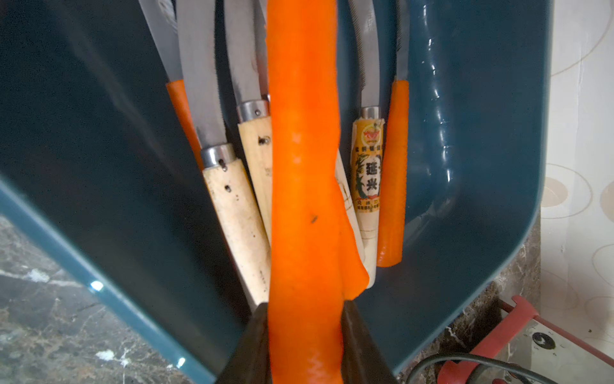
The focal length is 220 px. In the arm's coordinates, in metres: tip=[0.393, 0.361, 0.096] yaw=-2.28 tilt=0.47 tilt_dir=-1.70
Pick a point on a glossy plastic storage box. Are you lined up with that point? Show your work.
Glossy plastic storage box: at (103, 191)
Going straight down, the gripper lands at: (307, 313)
Error right in the image ~ -0.073 m
Error up in the image ~ 0.052 m
Image right, in the arm's axes = (cos(yaw), sin(yaw)) = (cos(-2.28), sin(-2.28)) = (-0.651, -0.759)
Image up, in the arm's axes = (-sin(yaw), cos(yaw)) = (0.759, -0.651)
Move = error right * image right + error up * image up = -0.073 * (-0.651, -0.759) + 0.052 * (0.759, -0.651) = (0.087, 0.022) m
New position = tip + move = (0.393, 0.361) + (0.087, 0.022) = (0.480, 0.383) m
Length of the move = sqrt(0.087**2 + 0.022**2) = 0.090 m
Lined up (within 0.02 m)? 0.090 >= 0.02, so no
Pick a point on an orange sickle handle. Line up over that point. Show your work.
Orange sickle handle: at (393, 194)
Going straight down, the gripper lands at: (307, 313)
Error right in the image ~ 0.098 m
Error up in the image ~ 0.032 m
Image right, in the arm's axes = (cos(yaw), sin(yaw)) = (cos(-2.28), sin(-2.28)) = (-0.651, -0.759)
Image up, in the arm's axes = (-sin(yaw), cos(yaw)) = (0.759, -0.651)
Move = error right * image right + error up * image up = 0.098 * (-0.651, -0.759) + 0.032 * (0.759, -0.651) = (-0.040, -0.095) m
New position = tip + move = (0.393, 0.361) + (-0.040, -0.095) = (0.353, 0.266) m
Length of the move = sqrt((-0.040)**2 + (-0.095)**2) = 0.103 m
Lined up to begin with (within 0.02 m)? 0.103 >= 0.02, so no
